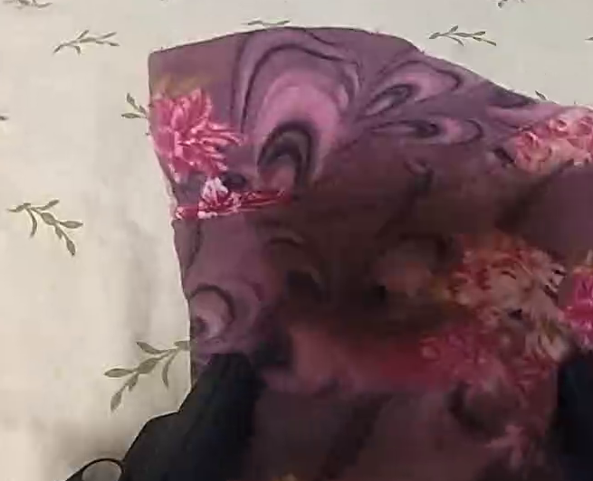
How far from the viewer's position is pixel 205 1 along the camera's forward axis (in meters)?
0.188

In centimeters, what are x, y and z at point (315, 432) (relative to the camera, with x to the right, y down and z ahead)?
(0.2, 3.4, 9.5)

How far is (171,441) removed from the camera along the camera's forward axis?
8.2 centimetres

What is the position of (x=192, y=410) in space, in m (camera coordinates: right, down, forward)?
(-0.018, 0.028, 0.089)

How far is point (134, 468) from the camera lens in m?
0.077

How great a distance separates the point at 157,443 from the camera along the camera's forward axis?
0.082 m

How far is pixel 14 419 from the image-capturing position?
0.113 metres

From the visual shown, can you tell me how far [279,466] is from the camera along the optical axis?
0.093m

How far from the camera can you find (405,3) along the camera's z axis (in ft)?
0.629

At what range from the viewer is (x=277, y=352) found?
0.104 metres

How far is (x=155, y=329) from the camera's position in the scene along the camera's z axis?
126 millimetres
